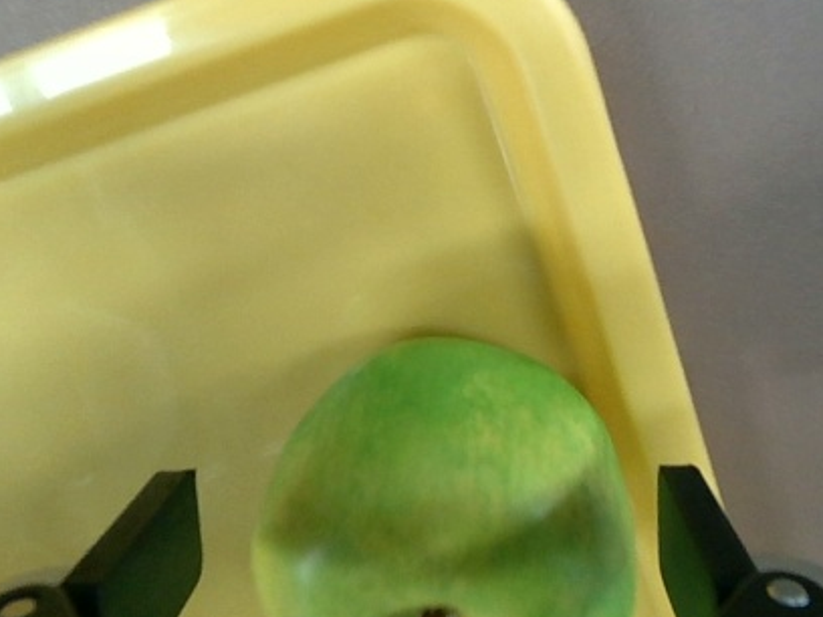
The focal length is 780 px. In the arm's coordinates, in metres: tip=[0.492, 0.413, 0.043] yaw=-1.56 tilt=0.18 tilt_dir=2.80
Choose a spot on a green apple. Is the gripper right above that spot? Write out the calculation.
Green apple: at (446, 511)
Going straight down, the gripper lands at: (429, 482)
Error right in the image ≈ 0.006 m
Error up in the image ≈ 0.010 m (as if seen from straight overhead; perspective puts the point's pixel below the landing spot)
Image right, in the arm's axes = (cos(yaw), sin(yaw)) = (cos(-1.56), sin(-1.56)) = (0.011, -1.000)
Image up, in the arm's axes = (-sin(yaw), cos(yaw)) = (1.000, 0.011)
Move = error right × image right + error up × image up = 0.006 × (0.011, -1.000) + 0.010 × (1.000, 0.011) = (0.010, -0.006) m
Target = tip + move = (0.492, 0.413) + (0.010, -0.006) = (0.502, 0.407) m
Length of the move = √(0.010² + (-0.006)²) = 0.012 m
Lined up (within 0.02 m)? 0.012 < 0.02, so yes
